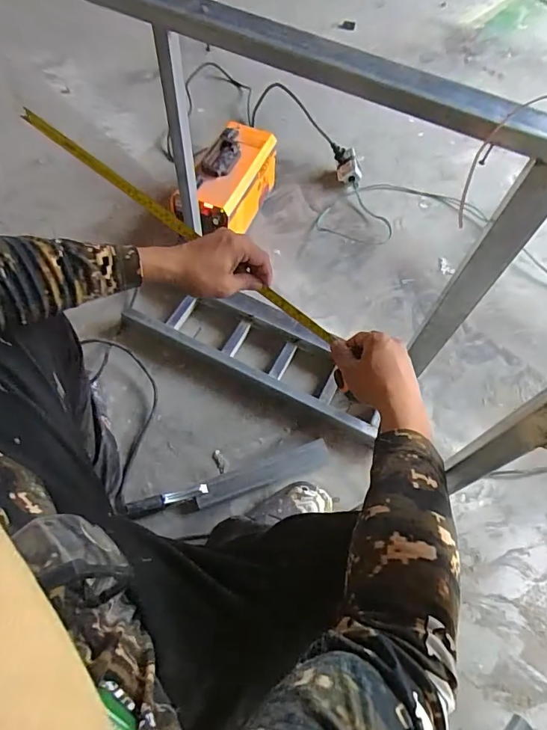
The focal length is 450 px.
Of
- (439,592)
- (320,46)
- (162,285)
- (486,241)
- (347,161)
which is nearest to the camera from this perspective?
(439,592)

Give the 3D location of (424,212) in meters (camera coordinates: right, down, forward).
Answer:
(0.435, -0.442, 1.295)

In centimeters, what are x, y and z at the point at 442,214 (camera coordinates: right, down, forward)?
(48.7, -43.5, 129.4)

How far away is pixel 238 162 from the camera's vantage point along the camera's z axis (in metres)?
1.081

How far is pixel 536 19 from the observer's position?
170.3 centimetres

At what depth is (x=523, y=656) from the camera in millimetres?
809

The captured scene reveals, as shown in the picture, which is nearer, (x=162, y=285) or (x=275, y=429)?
(x=275, y=429)

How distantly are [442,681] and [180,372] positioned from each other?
805 millimetres

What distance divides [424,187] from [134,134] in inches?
36.58

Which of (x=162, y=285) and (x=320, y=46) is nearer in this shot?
(x=320, y=46)

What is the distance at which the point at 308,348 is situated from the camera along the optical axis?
3.482ft

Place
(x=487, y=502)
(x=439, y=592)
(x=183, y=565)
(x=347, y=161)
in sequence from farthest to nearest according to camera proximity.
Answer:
(x=347, y=161)
(x=487, y=502)
(x=183, y=565)
(x=439, y=592)

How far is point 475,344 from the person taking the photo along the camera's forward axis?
1.105m

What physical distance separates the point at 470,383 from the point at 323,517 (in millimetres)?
674

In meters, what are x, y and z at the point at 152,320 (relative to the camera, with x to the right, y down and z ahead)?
(-0.280, -0.102, 1.031)

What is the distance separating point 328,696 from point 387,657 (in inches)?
2.14

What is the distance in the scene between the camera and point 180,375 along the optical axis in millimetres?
1010

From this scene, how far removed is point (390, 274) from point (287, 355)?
372 mm

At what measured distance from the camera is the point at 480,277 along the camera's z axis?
0.667 m

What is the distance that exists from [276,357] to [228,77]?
40.56 inches

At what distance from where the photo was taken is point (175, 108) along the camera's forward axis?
0.698 meters

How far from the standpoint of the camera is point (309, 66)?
1.711 ft

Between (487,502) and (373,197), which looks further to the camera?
(373,197)
